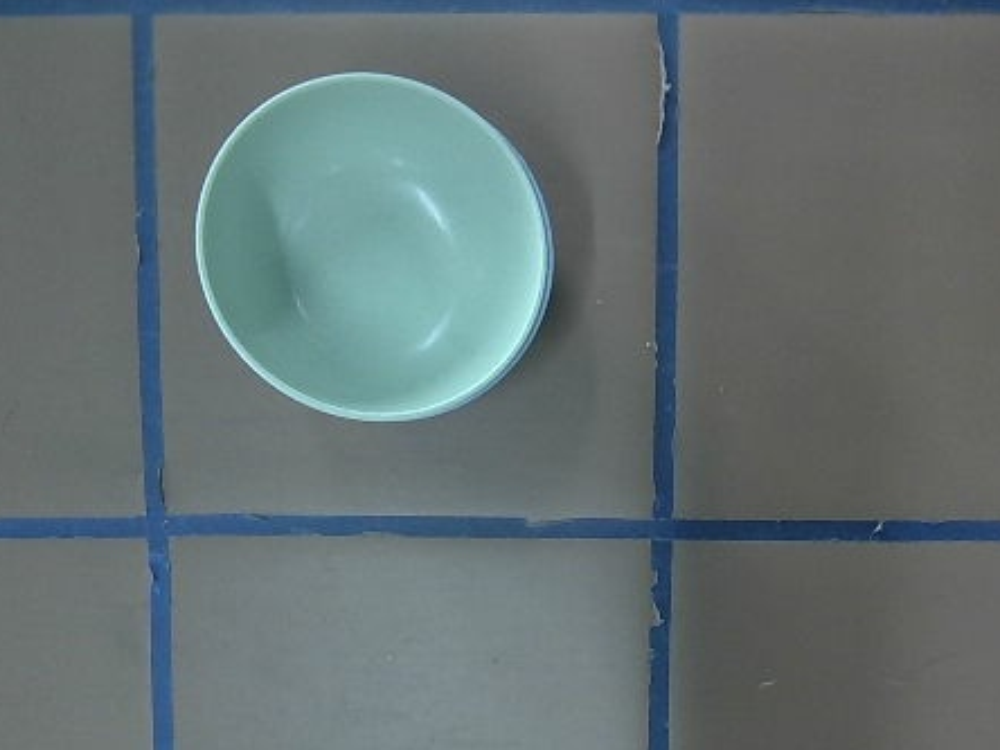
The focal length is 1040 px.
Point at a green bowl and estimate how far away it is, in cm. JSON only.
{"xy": [375, 230], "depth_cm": 46.7}
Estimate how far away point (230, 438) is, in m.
0.49
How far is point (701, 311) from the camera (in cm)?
48.3
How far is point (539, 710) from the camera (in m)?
0.50
